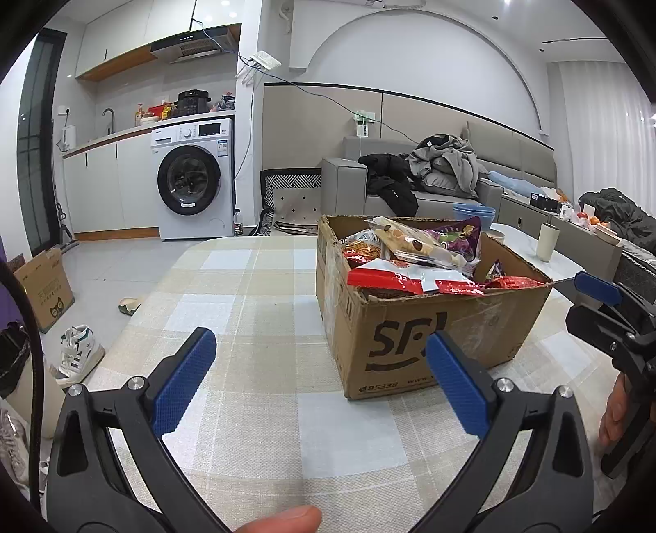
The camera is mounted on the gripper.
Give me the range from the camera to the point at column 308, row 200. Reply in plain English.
The z-distance from the camera to the point at column 308, row 200 is 253.3 cm.
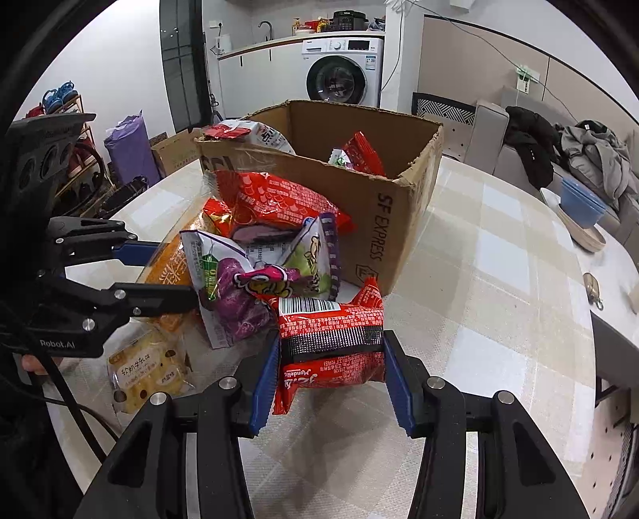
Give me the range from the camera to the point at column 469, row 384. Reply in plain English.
The z-distance from the camera to the point at column 469, row 384 is 14.5 cm.
